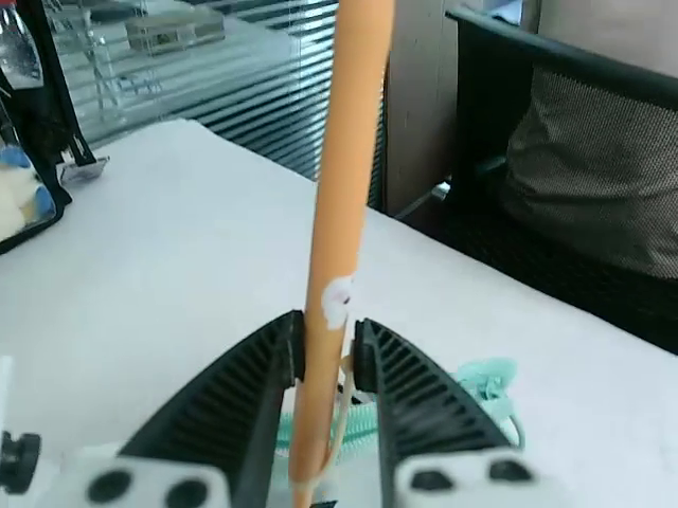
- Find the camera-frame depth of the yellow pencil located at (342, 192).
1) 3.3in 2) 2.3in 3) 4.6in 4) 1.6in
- 3)
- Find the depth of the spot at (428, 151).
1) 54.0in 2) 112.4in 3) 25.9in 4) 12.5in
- 1)
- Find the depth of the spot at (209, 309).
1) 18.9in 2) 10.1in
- 1)
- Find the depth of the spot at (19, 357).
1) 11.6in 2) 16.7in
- 2)
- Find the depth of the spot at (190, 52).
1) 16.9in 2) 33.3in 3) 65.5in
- 2)
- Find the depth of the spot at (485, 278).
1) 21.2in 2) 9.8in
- 1)
